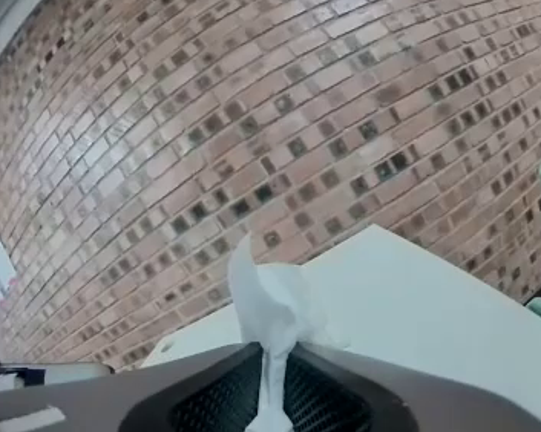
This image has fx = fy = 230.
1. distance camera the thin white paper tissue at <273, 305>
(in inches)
4 inches.
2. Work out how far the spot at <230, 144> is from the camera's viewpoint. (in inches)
23 inches.
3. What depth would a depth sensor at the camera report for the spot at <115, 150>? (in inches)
24 inches.
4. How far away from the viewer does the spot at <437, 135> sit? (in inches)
22 inches.
